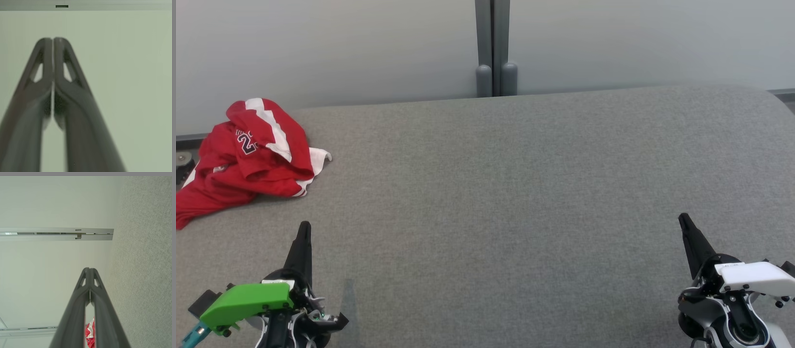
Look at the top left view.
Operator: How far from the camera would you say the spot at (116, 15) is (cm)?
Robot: around 75.9 cm
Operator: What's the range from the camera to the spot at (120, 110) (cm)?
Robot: around 99.3 cm
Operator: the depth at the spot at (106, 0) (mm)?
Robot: around 729 mm
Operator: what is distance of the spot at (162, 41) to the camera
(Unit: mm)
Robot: around 815 mm
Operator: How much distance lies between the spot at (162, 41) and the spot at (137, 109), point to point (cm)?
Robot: around 27.0 cm
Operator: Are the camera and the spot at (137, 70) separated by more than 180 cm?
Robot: nope
